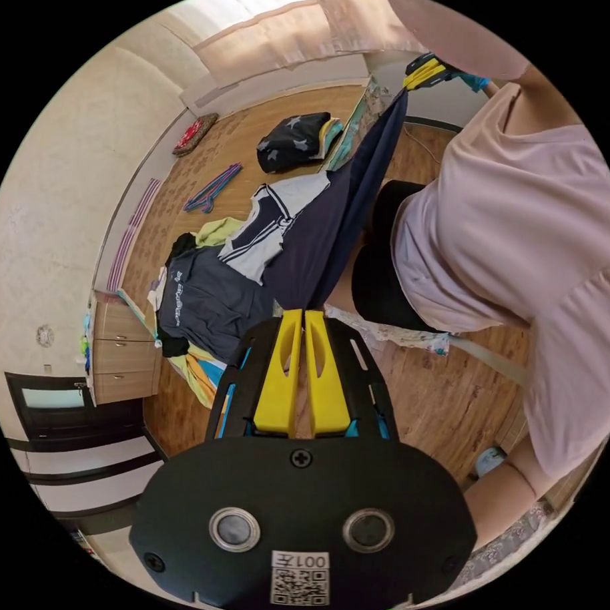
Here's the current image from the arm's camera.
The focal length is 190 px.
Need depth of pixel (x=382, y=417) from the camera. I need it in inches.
2.4 in
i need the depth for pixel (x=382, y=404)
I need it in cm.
6.5 cm
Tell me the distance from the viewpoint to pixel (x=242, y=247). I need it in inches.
25.6 in
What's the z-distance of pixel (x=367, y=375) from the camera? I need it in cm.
7.7 cm
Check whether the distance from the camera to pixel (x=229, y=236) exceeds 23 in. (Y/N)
Y
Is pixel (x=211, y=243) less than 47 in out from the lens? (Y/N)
Y
